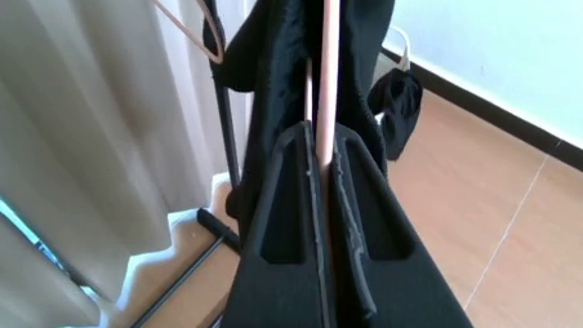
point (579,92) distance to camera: 1.37 meters
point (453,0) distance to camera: 1.46 meters
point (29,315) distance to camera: 1.01 meters
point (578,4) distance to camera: 1.21 meters
